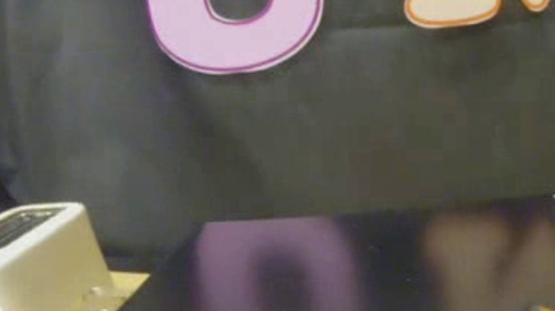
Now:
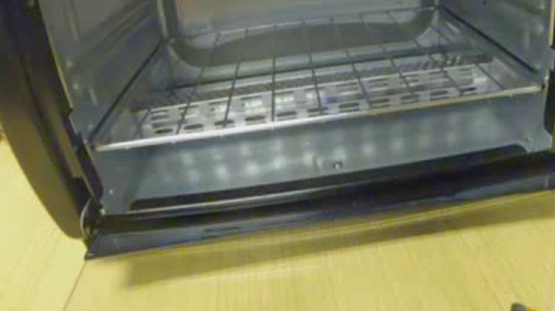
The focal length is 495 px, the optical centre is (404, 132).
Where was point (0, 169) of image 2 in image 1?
out of view
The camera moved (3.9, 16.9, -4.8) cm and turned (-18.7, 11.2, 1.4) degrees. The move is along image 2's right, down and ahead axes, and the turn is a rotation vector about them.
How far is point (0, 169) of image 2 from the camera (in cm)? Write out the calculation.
In image 1: out of view, so can't triangulate
Depth by eye ~ 31.8 cm
